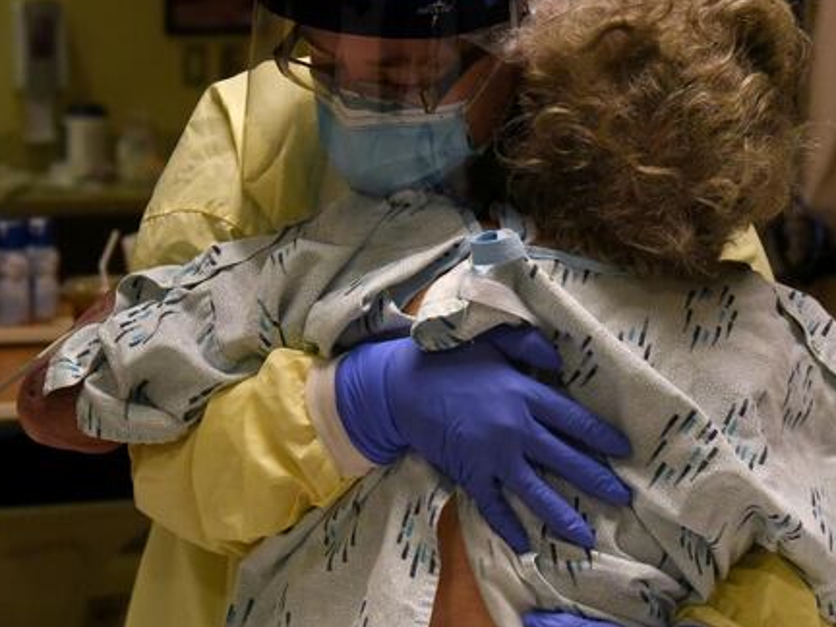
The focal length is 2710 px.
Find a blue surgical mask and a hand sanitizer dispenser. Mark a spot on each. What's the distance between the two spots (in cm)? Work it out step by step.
Blue surgical mask: pixel (391, 142), depth ≈ 188.3 cm
Hand sanitizer dispenser: pixel (39, 68), depth ≈ 444.4 cm
Offset in the image plane ≈ 79.3 cm
Depth offset = 444.4 - 188.3 = 256.1 cm
Straight-line distance = √(offset in the image plane² + depth offset²) = √(79.3² + 256.1²) = 268.1 cm
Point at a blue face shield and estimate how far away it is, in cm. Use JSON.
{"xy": [370, 66], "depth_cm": 185.3}
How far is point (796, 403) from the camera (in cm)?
191.0
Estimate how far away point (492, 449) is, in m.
1.803
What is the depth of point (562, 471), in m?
1.818
